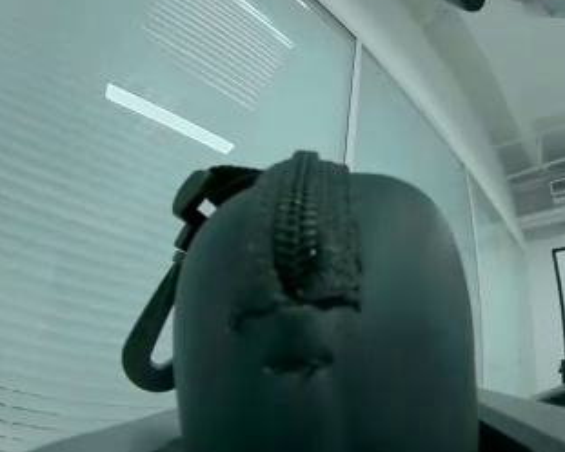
| range to pixel (458, 20) (m) | 1.57 |
| measured depth of pixel (193, 120) (m) | 0.54 |
| pixel (489, 75) distance to camera (m) | 1.84 |
| camera-to-pixel (340, 102) distance (m) | 0.85 |
